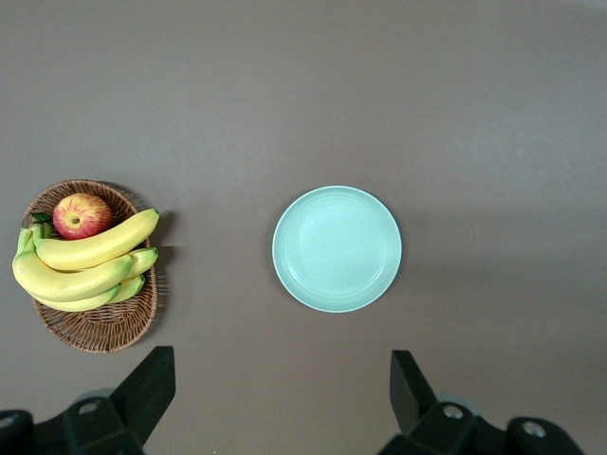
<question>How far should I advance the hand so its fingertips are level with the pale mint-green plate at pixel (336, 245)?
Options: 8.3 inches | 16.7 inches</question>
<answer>16.7 inches</answer>
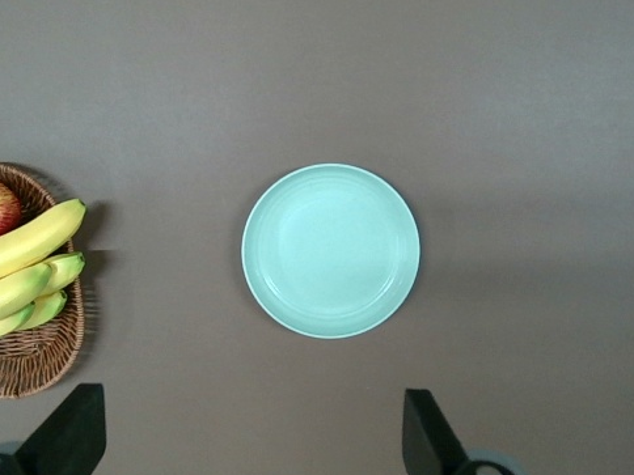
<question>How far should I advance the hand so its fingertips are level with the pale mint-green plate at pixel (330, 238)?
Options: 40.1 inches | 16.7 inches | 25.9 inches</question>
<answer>16.7 inches</answer>
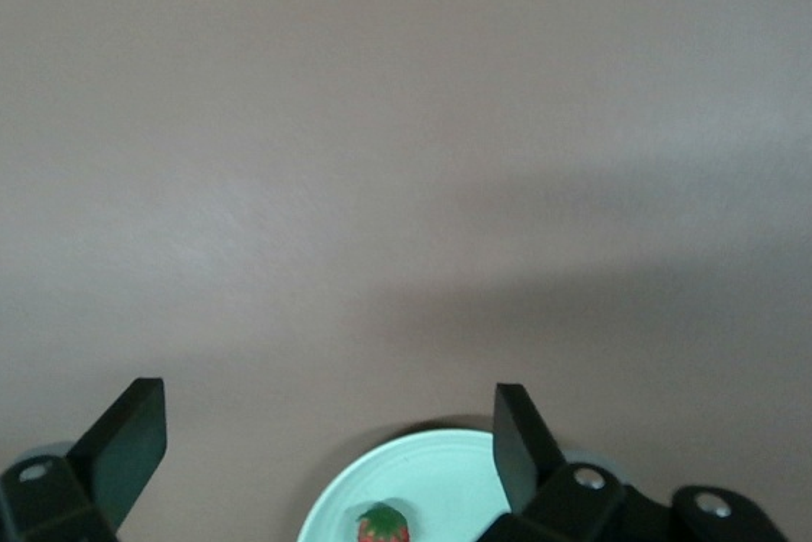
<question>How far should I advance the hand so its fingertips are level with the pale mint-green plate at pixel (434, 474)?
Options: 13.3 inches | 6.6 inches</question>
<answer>6.6 inches</answer>
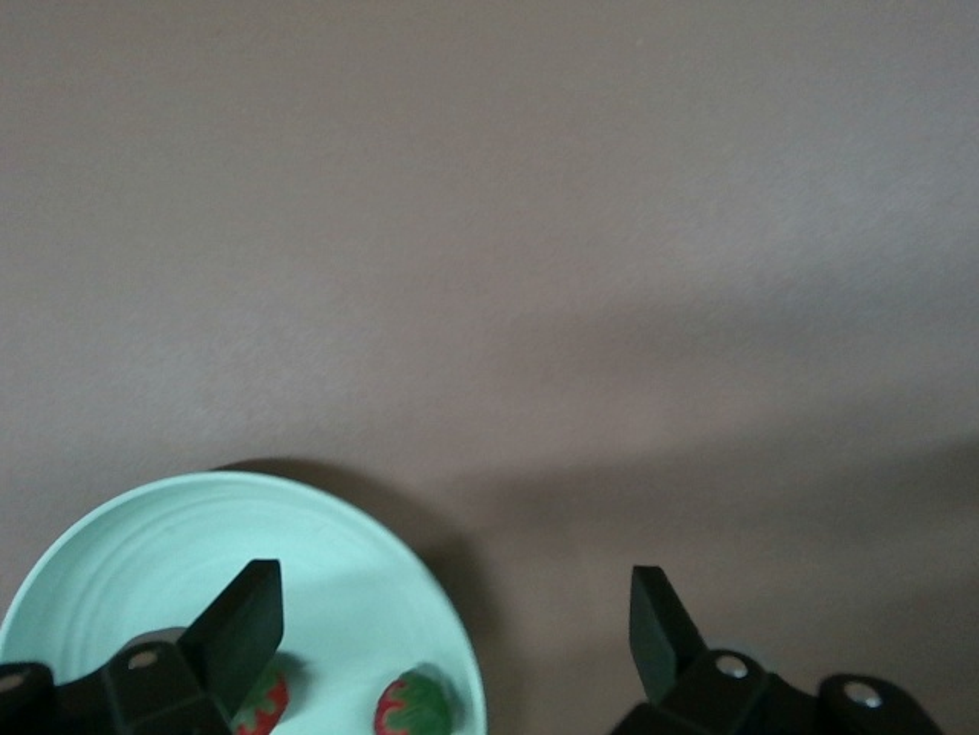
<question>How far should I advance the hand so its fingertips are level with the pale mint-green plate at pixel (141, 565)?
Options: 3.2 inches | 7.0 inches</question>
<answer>3.2 inches</answer>
